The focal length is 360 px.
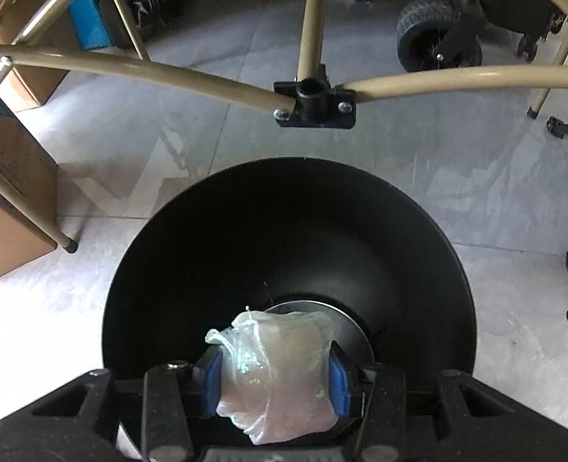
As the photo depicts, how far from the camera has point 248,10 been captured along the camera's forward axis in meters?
0.830

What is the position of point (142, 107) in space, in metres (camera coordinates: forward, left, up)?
(0.682, 0.292, 0.264)

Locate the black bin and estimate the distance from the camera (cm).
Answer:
[289, 225], 28.1 cm

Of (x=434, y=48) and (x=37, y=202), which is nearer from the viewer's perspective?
(x=37, y=202)

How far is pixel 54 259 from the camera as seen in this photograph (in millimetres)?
535

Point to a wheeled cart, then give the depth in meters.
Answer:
(435, 30), 0.543 meters

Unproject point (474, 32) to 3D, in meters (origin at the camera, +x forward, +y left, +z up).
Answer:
(0.495, -0.330, 0.353)

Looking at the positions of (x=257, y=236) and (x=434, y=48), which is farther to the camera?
(x=434, y=48)

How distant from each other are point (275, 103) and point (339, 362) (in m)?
0.152

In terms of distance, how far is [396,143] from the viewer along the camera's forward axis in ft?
1.893

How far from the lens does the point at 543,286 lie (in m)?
0.441

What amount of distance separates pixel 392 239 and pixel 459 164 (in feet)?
1.288

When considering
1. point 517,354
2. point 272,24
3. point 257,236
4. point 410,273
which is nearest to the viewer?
point 410,273

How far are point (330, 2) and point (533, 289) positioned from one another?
82.8cm

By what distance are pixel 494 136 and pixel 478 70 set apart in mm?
506

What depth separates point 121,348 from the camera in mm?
195

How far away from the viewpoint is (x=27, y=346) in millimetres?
465

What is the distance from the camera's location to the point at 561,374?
1.238 ft

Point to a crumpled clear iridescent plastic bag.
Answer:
[280, 380]

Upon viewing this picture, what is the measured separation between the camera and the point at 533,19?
1.813 ft
